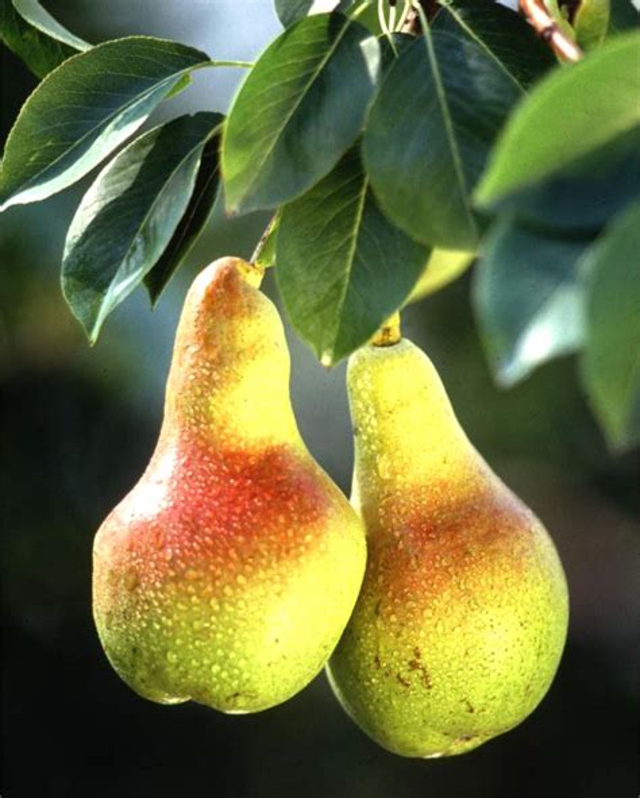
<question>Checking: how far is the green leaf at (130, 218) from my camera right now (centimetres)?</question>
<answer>That's 63.5 centimetres.</answer>
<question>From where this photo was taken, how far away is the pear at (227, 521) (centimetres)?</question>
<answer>Approximately 62.4 centimetres.</answer>
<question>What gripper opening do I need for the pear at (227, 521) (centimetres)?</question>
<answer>About 6.3 centimetres.</answer>
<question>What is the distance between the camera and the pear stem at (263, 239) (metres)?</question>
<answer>About 0.664 metres.</answer>
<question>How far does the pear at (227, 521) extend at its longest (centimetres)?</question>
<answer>Approximately 11.2 centimetres.</answer>
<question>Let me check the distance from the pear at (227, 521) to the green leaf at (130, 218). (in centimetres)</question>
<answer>They're about 8.0 centimetres apart.</answer>
